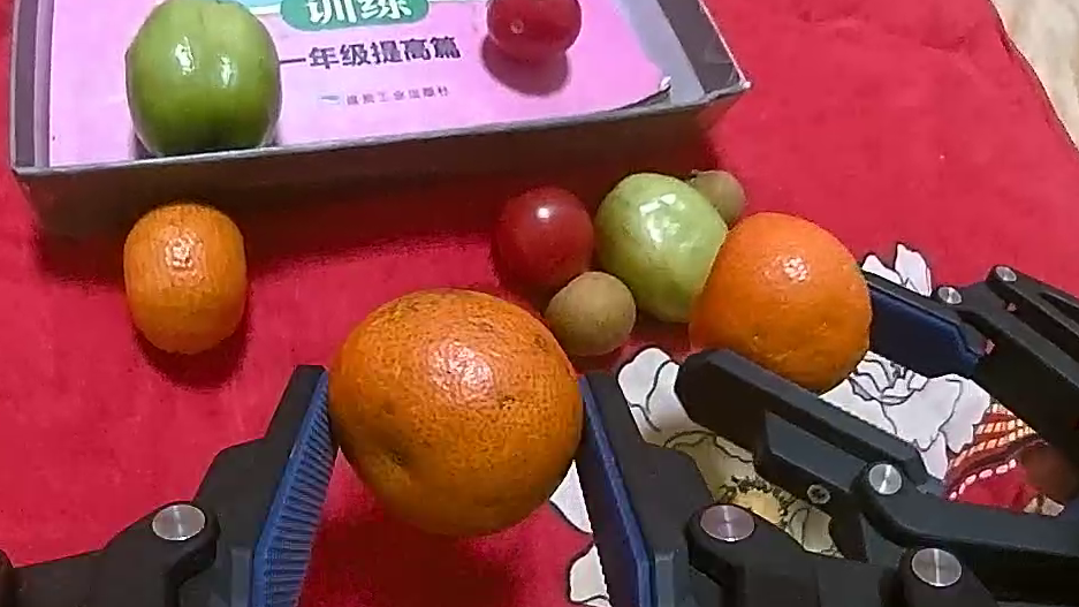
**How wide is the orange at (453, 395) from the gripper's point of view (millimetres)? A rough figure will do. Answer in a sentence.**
From the image, the width of the orange at (453, 395) is estimated at 37 mm.

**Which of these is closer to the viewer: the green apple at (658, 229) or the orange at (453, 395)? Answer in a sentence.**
Of the green apple at (658, 229) and the orange at (453, 395), the camera is closer to the orange.

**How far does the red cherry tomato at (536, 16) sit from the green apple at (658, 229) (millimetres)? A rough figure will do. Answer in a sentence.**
The direct distance between the green apple at (658, 229) and the red cherry tomato at (536, 16) works out to 79 mm.

